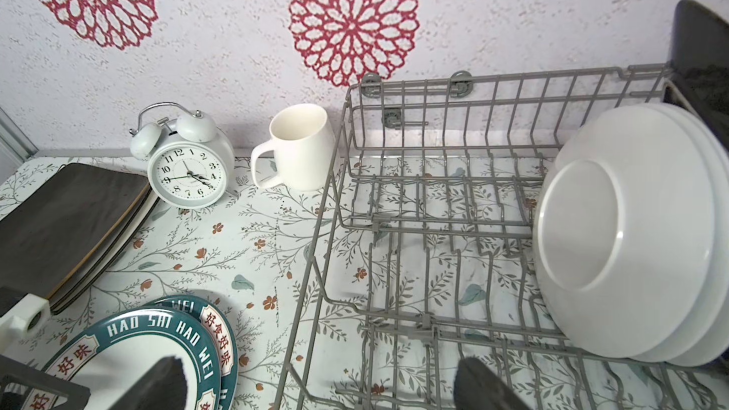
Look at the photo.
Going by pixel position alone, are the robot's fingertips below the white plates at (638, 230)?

yes

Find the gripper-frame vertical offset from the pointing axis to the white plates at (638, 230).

down: 1.2 in

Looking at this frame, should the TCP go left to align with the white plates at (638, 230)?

no

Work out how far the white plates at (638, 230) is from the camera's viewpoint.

8.5 in

